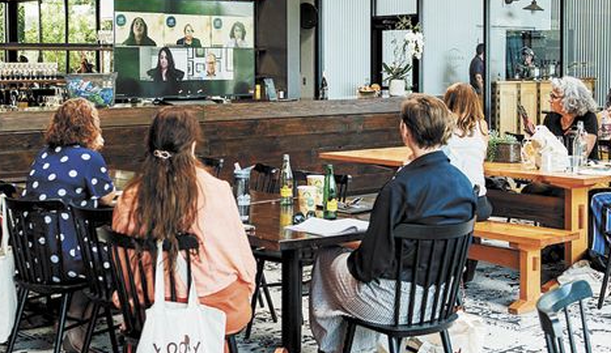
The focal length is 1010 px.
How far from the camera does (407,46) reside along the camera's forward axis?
12.0m

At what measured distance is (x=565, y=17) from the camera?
12.9 metres

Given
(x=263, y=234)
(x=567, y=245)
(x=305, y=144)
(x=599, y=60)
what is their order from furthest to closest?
(x=599, y=60)
(x=305, y=144)
(x=567, y=245)
(x=263, y=234)

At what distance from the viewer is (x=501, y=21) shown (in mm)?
13504

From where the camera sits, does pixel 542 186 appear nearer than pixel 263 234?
No

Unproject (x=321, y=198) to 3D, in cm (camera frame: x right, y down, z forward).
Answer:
(8, 11, 503)

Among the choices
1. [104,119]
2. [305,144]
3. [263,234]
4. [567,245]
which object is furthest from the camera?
[305,144]

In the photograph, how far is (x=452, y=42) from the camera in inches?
556

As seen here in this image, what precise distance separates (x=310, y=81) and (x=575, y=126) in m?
8.95

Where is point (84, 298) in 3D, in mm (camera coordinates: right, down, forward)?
(-1119, 620, 5062)

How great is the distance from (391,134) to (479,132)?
5.13 m

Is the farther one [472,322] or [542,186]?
[542,186]

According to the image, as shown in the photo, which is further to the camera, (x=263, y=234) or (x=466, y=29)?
(x=466, y=29)

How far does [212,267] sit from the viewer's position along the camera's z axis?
12.4 ft

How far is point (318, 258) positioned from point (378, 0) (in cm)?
1110

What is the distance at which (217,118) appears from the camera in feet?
30.6

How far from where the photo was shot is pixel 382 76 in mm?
14890

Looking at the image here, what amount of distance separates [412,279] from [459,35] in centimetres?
1053

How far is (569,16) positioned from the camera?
12868mm

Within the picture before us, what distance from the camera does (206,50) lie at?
11.0 m

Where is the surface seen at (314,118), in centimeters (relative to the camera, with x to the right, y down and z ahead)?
(9, -60, 1030)

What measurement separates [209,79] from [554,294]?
8744 millimetres

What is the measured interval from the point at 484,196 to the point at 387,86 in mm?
6326
